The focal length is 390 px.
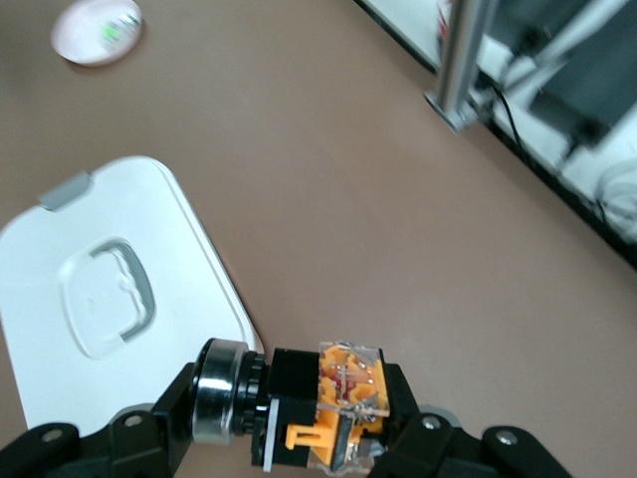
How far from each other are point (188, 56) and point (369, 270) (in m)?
0.556

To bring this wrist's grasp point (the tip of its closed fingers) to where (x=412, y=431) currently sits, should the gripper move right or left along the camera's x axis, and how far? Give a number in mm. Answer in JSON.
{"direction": "right", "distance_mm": 36}

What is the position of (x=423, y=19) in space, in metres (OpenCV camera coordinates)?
(0.186, -0.401, 0.693)

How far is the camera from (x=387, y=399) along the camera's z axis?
0.124 meters

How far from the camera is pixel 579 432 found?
441 millimetres

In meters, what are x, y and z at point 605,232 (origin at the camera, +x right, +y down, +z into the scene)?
(0.384, -0.011, 0.515)

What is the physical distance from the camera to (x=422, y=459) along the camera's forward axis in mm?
96

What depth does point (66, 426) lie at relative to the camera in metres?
0.096

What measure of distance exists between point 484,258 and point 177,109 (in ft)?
1.907

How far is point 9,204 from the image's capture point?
0.681 meters

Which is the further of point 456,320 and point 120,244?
point 456,320

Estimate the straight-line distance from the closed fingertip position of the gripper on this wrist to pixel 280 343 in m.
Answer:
0.373

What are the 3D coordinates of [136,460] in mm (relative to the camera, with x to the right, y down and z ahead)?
(-46, 55, 96)

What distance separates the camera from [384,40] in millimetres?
689

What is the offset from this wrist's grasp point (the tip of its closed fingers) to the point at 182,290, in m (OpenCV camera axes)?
(-0.140, -0.006, 0.255)

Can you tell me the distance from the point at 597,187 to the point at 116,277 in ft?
2.085

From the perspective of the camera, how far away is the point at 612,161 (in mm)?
544

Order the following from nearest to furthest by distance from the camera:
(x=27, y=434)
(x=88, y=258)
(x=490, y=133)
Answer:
(x=27, y=434) < (x=88, y=258) < (x=490, y=133)

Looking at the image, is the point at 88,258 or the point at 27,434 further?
the point at 88,258

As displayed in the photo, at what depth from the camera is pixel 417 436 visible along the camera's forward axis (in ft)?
0.339

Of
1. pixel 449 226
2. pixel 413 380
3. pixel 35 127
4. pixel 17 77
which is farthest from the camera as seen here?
pixel 17 77

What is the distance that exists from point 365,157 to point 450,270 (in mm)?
218

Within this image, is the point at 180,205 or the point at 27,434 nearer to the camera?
the point at 27,434

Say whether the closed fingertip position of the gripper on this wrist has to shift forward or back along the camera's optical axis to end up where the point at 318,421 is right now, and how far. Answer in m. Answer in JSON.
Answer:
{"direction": "back", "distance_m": 0.044}

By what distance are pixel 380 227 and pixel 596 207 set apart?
29.7cm

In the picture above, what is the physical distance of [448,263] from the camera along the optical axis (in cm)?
53.1

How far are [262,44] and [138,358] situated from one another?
601 millimetres
